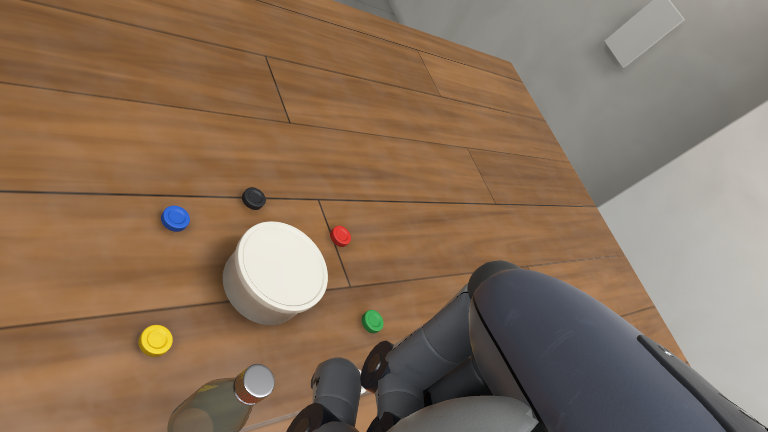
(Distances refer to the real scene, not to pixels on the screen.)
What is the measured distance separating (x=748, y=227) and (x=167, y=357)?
5.152ft

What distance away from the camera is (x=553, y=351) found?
10.1cm

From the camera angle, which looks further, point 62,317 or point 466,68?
point 466,68

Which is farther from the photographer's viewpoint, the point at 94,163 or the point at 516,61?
the point at 516,61

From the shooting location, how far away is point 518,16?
107.69 inches

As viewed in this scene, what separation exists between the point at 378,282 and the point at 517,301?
2.177 feet

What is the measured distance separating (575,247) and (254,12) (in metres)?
0.821

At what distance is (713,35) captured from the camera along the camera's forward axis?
2107mm

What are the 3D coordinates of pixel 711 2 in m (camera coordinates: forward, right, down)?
(2.112, 1.271, -0.828)

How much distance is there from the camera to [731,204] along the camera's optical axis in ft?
5.062

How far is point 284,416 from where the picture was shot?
22.94 inches

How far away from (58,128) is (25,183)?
0.275 ft

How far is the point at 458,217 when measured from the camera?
3.249ft

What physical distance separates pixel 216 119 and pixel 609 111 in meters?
2.080

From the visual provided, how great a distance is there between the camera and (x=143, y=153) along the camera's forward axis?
0.651 meters

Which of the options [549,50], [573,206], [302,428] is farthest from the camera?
[549,50]

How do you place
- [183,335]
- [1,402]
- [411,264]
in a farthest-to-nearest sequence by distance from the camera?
[411,264] → [183,335] → [1,402]

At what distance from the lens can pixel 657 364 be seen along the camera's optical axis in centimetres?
9.7

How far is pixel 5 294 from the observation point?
1.588 feet

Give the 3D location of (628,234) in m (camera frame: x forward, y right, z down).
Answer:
(1.751, 0.786, 0.060)

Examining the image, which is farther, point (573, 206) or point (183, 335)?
point (573, 206)

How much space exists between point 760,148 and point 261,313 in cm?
149.7

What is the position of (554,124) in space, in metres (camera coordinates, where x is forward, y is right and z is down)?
(2.593, 0.812, -0.436)
